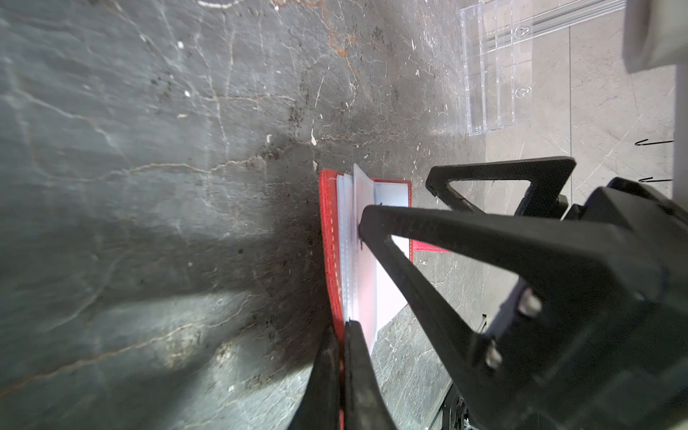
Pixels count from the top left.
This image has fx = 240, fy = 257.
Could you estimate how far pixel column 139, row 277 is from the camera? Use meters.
0.072
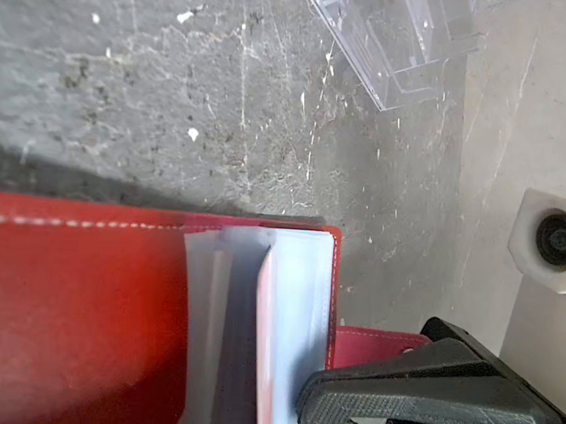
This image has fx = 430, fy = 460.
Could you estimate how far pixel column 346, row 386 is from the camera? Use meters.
0.148
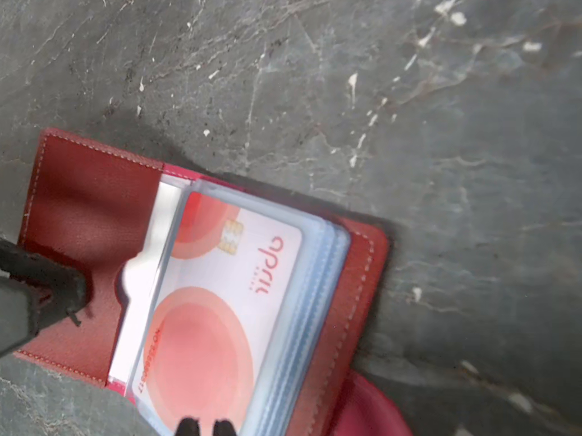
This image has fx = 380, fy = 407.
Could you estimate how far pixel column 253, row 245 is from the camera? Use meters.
0.135
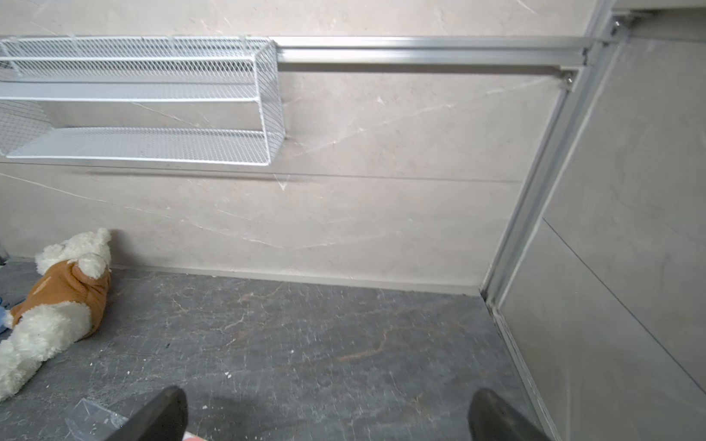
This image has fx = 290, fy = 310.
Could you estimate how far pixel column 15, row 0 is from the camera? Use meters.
0.409
